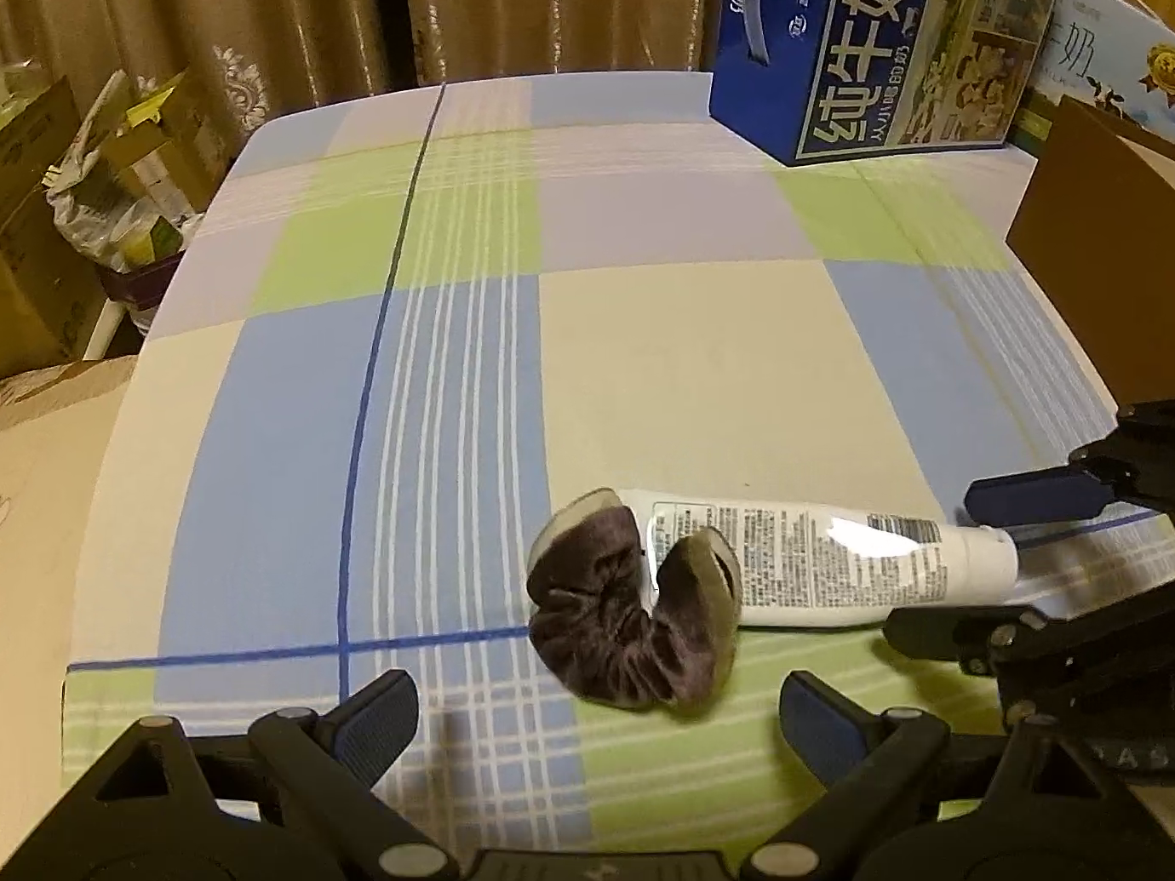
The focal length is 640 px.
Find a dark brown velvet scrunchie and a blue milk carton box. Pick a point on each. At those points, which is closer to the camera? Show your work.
Dark brown velvet scrunchie: at (608, 651), depth ≈ 17.1 cm
Blue milk carton box: at (821, 71), depth ≈ 28.6 cm
Depths: 17.1 < 28.6
Closer to the camera: dark brown velvet scrunchie
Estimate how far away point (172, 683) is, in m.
0.18
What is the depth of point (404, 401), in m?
0.24
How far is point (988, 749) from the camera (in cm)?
8.3
